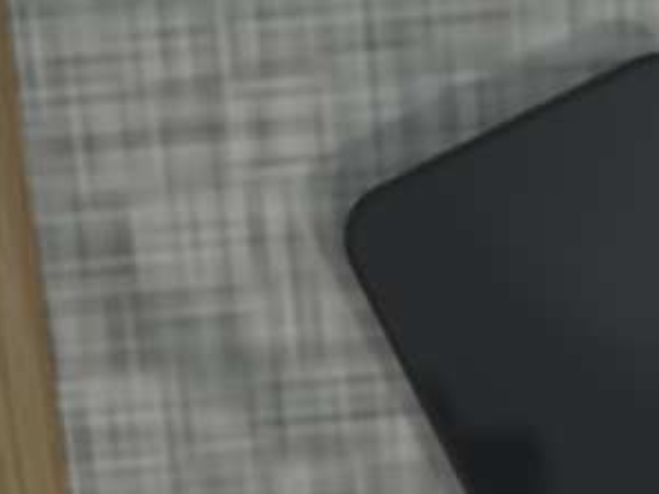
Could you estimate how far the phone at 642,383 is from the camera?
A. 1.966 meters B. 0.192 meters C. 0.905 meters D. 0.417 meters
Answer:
B.
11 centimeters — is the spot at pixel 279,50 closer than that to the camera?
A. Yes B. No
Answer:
B.
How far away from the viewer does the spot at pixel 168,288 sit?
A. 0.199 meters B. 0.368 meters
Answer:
A.
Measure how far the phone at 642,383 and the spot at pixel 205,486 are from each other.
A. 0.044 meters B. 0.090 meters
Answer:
B.
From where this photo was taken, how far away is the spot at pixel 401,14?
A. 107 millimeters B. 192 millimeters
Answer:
B.
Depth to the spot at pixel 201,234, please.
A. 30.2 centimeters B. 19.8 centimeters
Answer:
B.
